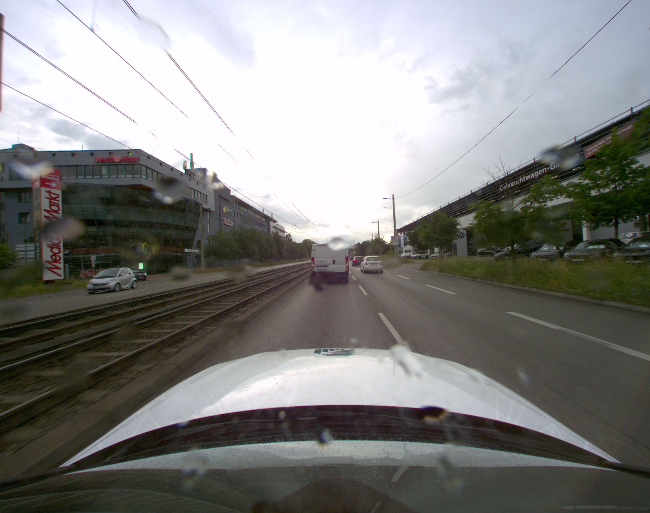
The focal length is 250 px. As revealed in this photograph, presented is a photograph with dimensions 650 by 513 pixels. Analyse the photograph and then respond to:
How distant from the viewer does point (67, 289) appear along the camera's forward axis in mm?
19816

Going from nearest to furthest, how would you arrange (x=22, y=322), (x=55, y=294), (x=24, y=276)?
1. (x=22, y=322)
2. (x=55, y=294)
3. (x=24, y=276)

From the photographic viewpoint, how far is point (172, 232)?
5111cm

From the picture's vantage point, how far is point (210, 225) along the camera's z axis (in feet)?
220

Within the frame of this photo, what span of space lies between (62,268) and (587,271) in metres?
33.1

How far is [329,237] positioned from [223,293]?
562 cm

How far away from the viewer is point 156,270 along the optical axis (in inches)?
1940

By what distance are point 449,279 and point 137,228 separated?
52284 mm

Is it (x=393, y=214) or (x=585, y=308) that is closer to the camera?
(x=585, y=308)

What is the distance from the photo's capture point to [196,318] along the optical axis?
6755mm

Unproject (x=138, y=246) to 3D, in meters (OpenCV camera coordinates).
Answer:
(-31.22, -1.66, 42.62)

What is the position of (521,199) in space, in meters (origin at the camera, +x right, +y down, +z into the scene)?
(10.25, -2.94, 12.66)

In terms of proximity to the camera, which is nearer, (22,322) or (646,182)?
(646,182)

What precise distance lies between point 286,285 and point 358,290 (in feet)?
12.9

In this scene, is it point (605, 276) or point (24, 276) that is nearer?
point (605, 276)

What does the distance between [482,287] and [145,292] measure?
16593 mm

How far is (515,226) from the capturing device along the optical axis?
451 inches

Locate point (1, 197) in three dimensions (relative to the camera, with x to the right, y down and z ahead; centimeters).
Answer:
(-5468, -988, 4339)

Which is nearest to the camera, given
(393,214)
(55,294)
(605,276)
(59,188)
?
(605,276)

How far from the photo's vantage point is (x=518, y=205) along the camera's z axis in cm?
1297

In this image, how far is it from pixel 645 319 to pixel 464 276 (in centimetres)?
990

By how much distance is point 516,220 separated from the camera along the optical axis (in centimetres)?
1208

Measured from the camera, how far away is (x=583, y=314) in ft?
19.2
